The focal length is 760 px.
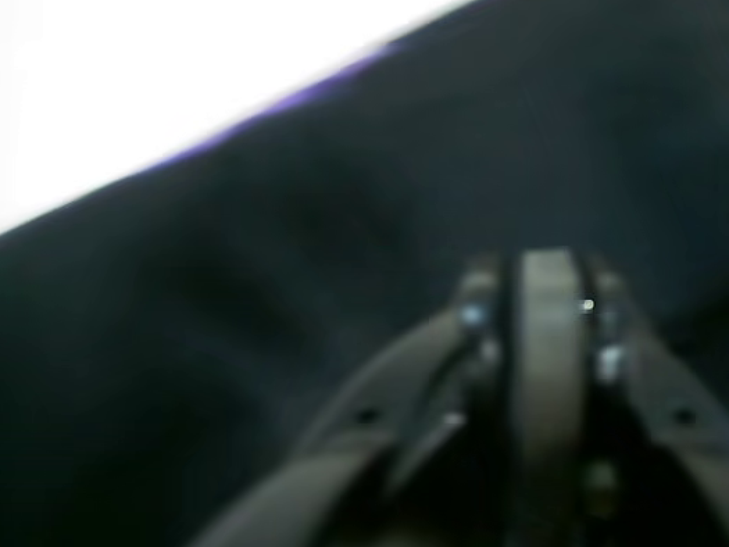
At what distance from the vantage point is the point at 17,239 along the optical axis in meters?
0.189

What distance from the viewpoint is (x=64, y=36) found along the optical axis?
0.659 feet

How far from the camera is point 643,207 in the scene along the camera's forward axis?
0.719ft

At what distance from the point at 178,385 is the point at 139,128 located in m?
0.063

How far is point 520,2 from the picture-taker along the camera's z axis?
23.1 cm

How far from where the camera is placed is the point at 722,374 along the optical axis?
0.706 feet

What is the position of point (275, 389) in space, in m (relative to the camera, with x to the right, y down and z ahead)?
(-0.020, 0.028, 0.190)

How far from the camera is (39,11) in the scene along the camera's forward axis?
201 mm

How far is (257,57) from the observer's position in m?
0.210

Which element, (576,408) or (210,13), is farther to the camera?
(210,13)

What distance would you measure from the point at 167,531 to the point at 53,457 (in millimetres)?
28

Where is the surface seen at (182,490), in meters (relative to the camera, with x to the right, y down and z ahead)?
(-0.039, 0.049, 0.181)

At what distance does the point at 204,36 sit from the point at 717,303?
16.2 cm

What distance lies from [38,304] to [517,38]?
0.481ft

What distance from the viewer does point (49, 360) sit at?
184 millimetres

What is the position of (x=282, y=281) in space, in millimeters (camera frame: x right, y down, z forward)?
(-19, 2, 196)

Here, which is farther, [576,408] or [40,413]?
[40,413]

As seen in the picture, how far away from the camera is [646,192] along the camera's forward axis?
0.725 ft

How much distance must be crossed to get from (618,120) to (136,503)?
0.551ft

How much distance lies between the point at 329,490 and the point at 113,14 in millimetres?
164
